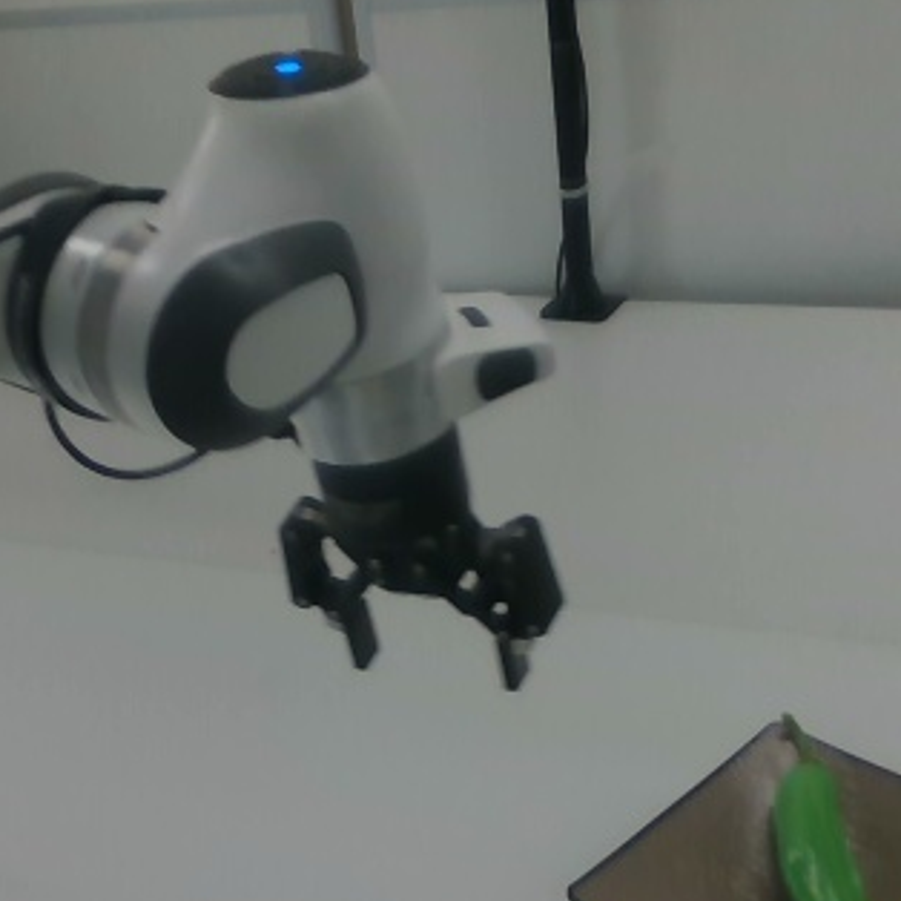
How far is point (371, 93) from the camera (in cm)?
73.1
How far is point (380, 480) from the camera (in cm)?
83.2
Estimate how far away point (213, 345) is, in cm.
69.8
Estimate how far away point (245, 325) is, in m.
0.701
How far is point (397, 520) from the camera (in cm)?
84.7
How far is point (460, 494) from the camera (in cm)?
86.1
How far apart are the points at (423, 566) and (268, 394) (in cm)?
18.5
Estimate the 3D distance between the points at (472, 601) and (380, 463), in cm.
9.5
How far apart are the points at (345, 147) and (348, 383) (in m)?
0.108
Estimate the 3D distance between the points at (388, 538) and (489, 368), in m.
0.097
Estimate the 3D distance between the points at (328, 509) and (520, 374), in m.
0.116
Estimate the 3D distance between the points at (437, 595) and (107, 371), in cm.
25.0
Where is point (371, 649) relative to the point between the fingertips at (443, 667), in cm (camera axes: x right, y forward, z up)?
-3.9, 1.8, 1.0
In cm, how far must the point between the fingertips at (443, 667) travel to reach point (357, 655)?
4.8
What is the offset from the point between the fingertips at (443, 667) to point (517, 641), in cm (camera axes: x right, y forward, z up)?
3.6, -5.1, 1.3
